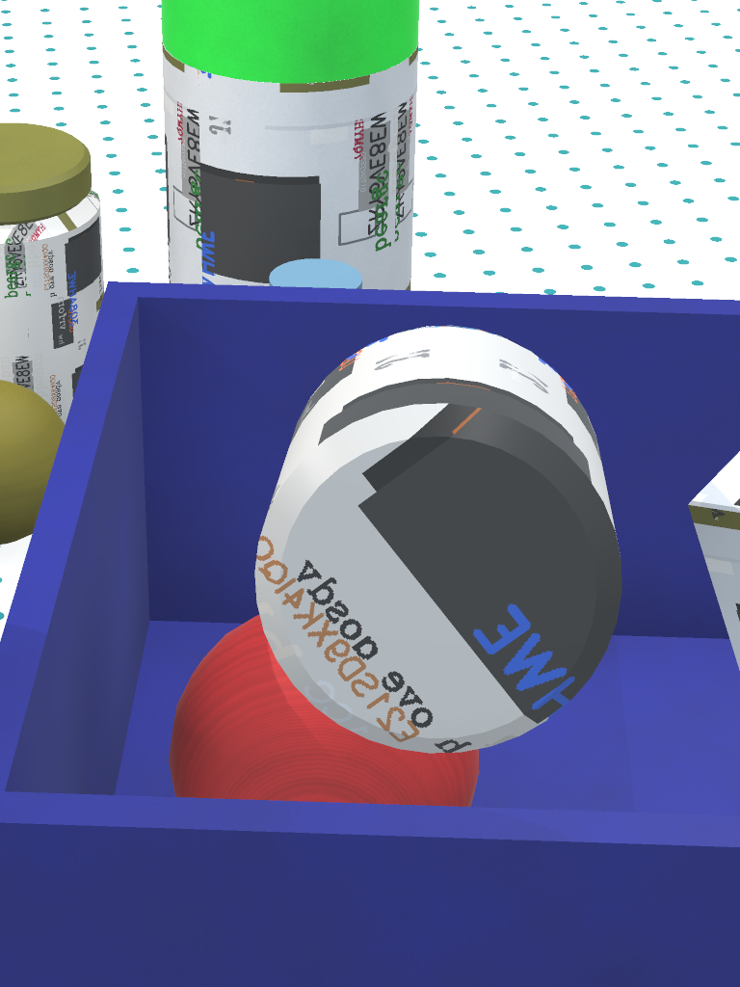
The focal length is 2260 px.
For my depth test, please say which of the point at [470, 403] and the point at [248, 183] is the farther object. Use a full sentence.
When the point at [470, 403] and the point at [248, 183] are compared by camera distance, the farther is the point at [248, 183].

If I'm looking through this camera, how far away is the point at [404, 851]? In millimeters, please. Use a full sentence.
The estimated depth of the point at [404, 851] from the camera is 467 mm.

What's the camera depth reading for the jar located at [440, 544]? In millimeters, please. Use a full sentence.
The distance between the lens and the jar located at [440, 544] is 501 mm.

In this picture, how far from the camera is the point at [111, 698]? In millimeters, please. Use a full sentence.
The picture puts the point at [111, 698] at a depth of 648 mm.

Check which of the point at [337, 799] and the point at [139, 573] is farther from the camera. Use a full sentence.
In terms of distance to the camera, between the point at [337, 799] and the point at [139, 573] the larger belongs to the point at [139, 573].

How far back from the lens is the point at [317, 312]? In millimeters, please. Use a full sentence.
The point at [317, 312] lies at roughly 683 mm from the camera.

